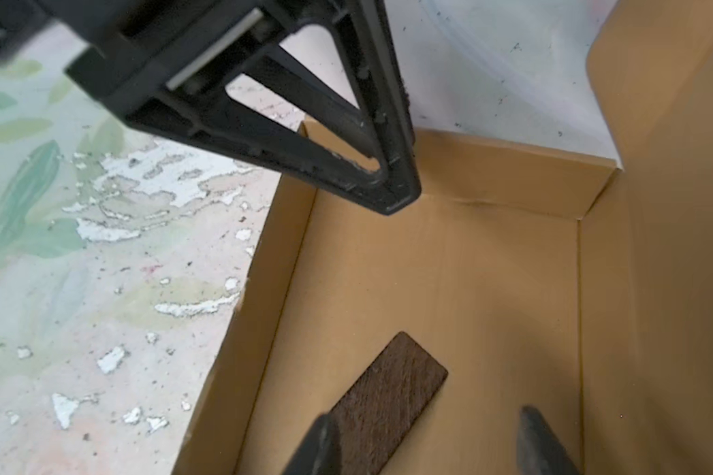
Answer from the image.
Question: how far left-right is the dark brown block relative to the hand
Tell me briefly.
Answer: Estimate: 1.6 centimetres left.

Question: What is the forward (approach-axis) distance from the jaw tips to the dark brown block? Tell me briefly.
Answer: 7.9 centimetres.

